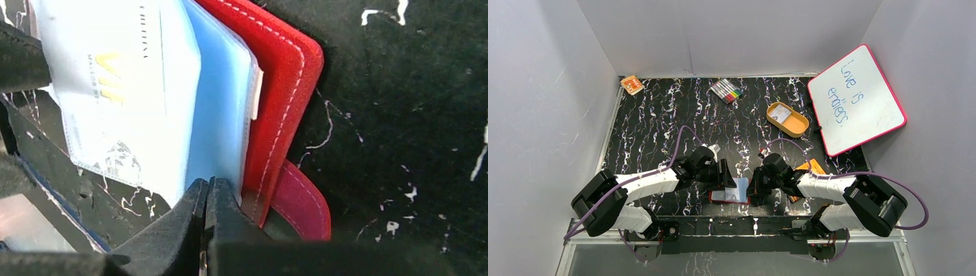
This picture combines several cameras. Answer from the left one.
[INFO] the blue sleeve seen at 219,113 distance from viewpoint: 13cm
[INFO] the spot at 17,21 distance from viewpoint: 23cm
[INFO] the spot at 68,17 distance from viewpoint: 14cm
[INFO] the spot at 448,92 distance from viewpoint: 9cm
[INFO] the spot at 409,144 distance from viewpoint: 10cm
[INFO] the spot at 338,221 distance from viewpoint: 13cm
